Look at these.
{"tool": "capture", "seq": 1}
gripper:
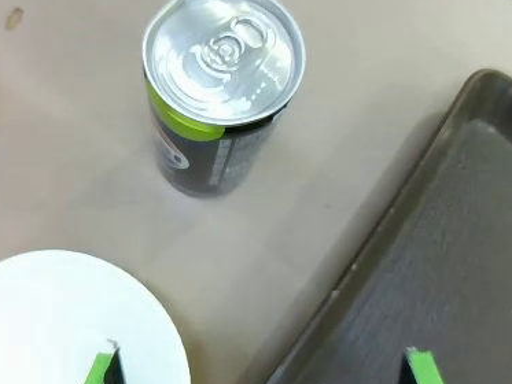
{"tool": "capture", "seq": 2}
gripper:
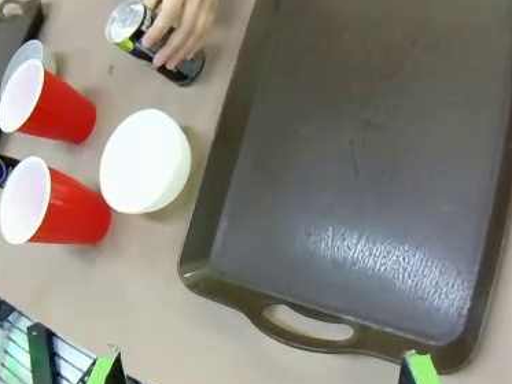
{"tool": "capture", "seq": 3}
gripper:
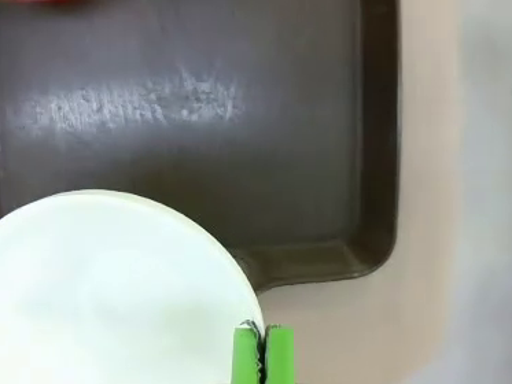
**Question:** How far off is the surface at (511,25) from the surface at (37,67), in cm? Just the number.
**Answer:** 142.4

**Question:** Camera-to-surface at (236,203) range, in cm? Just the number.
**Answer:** 33.7

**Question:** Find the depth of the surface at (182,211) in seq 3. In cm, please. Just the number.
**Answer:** 33.2

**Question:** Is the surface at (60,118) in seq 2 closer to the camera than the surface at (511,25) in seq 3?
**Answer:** yes

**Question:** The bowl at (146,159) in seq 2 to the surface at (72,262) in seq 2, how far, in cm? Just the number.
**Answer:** 19.0

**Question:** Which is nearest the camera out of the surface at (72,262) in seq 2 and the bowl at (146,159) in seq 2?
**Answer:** bowl at (146,159) in seq 2

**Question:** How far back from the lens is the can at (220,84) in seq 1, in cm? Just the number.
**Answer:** 14.9

